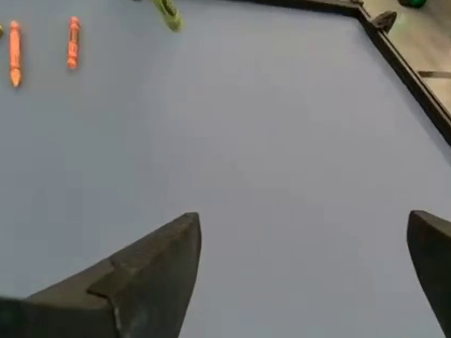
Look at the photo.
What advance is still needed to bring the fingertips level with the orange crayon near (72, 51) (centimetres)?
28.4 centimetres
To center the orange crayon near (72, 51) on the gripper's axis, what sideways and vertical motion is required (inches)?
left 8.5 inches; up 1.9 inches
